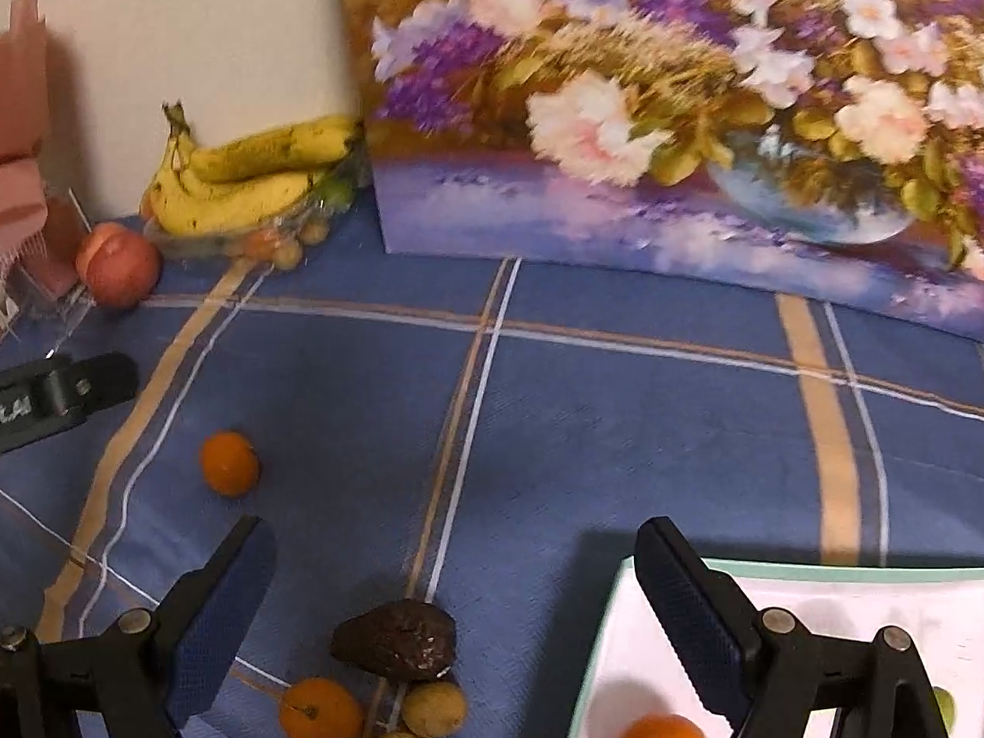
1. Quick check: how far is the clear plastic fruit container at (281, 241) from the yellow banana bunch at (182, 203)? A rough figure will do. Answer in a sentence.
Going straight from the clear plastic fruit container at (281, 241) to the yellow banana bunch at (182, 203) covers 10 centimeters.
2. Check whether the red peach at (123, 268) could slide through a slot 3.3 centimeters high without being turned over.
Nope.
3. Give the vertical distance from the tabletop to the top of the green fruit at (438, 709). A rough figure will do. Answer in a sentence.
Measured up from the tabletop, the highest point of the green fruit at (438, 709) is at 2 centimeters.
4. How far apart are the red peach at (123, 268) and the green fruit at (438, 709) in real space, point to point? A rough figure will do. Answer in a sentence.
The distance of the red peach at (123, 268) from the green fruit at (438, 709) is about 42 centimeters.
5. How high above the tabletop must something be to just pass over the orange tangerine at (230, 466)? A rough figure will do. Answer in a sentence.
The top of the orange tangerine at (230, 466) is 3 centimeters above the tabletop.
